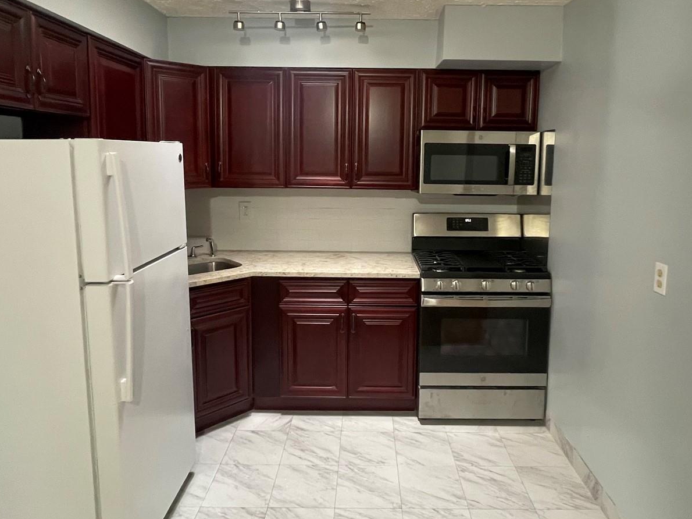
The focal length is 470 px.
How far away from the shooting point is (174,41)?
3.03m

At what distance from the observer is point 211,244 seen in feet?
11.0

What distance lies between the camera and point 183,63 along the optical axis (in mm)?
2901

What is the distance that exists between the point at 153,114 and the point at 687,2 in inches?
103

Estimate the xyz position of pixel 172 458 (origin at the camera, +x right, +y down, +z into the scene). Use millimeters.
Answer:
(-756, 852, 2226)

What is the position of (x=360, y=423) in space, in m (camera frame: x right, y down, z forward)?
(0.10, 0.98, 3.02)

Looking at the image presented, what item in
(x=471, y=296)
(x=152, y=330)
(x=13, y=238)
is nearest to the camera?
(x=13, y=238)

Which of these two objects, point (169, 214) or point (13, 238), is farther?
point (169, 214)

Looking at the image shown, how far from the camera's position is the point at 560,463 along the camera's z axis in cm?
262

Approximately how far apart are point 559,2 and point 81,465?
3.08m

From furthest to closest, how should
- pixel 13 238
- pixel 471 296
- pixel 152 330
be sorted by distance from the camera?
1. pixel 471 296
2. pixel 152 330
3. pixel 13 238

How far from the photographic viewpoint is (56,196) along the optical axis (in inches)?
61.0

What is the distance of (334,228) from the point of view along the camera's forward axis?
345 centimetres

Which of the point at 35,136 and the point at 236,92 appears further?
the point at 236,92

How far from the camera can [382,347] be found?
9.75 feet

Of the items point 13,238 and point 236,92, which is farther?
point 236,92

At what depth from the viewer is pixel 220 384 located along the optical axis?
9.52 feet

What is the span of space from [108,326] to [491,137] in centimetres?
238

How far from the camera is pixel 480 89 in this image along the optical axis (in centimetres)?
293

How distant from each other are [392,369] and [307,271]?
31.7 inches

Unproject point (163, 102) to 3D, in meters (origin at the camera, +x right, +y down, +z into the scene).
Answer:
(-1.09, -0.95, 2.79)

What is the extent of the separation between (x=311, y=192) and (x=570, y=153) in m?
1.72

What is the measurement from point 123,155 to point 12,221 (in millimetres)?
394
